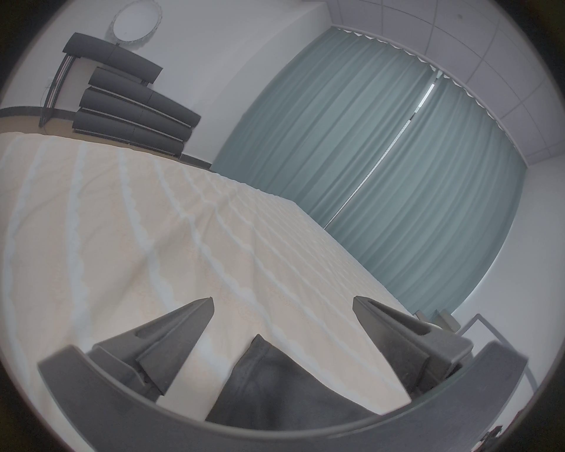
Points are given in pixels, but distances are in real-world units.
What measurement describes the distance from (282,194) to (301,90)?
1.237 m

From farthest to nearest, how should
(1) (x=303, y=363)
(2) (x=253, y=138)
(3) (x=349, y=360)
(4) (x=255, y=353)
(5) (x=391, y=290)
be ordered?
1. (2) (x=253, y=138)
2. (5) (x=391, y=290)
3. (3) (x=349, y=360)
4. (1) (x=303, y=363)
5. (4) (x=255, y=353)

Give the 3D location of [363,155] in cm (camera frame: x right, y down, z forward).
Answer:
(74.5, -64.1, 121.3)

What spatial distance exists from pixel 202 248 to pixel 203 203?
128 mm

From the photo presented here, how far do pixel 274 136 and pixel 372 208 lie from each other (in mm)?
1251

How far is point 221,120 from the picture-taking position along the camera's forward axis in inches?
59.81

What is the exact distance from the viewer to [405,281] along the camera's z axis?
1.139m

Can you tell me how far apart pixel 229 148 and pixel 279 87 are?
0.994 meters

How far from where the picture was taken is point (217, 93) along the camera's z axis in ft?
4.067

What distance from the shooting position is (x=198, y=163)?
165.1 cm

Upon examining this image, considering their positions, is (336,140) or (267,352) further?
(336,140)

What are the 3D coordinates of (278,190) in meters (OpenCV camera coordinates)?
(-0.034, -0.364, 1.549)

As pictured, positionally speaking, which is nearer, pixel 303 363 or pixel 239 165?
pixel 303 363

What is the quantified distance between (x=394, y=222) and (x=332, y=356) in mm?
1378

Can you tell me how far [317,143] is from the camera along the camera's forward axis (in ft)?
4.472

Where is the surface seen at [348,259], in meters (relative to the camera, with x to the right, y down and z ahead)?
(0.365, 0.183, 0.786)

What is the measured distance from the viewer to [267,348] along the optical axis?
4.70 inches

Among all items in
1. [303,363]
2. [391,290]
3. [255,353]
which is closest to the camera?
[255,353]

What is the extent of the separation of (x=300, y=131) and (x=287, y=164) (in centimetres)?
37.4

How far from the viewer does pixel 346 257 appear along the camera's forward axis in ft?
2.604

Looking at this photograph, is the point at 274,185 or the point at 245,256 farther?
the point at 274,185

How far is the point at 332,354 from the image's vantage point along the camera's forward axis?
0.169 metres

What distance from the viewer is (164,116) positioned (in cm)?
102.8
